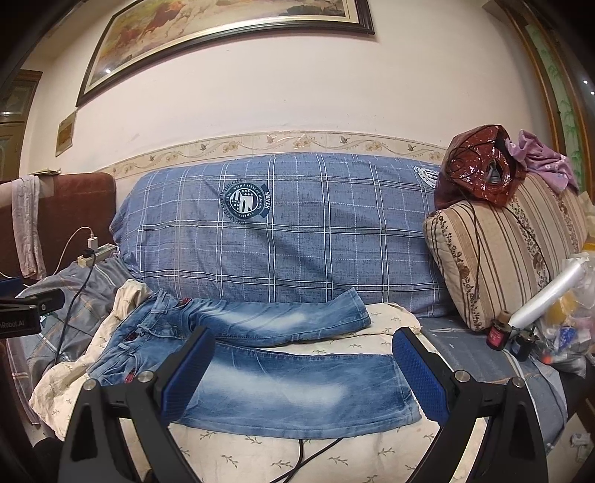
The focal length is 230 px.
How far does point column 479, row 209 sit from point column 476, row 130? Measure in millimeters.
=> Roughly 306 mm
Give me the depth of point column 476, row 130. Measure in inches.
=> Roughly 18 in
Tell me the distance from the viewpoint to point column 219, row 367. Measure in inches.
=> Roughly 14 in
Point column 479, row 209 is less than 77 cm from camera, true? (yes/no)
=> Yes
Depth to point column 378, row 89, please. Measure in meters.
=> Roughly 0.76 m
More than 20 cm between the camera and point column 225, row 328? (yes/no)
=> Yes
